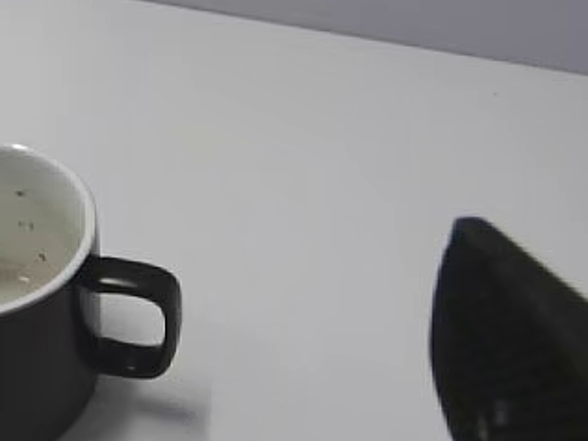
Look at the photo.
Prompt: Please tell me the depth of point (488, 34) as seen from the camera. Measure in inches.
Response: 21.7in.

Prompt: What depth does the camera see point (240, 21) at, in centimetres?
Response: 53.8cm.

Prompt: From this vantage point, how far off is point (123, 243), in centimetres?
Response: 40.2cm.

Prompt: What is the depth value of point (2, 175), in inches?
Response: 12.8in.

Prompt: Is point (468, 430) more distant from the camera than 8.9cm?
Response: Yes.

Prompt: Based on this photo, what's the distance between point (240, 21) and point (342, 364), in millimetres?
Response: 241mm.

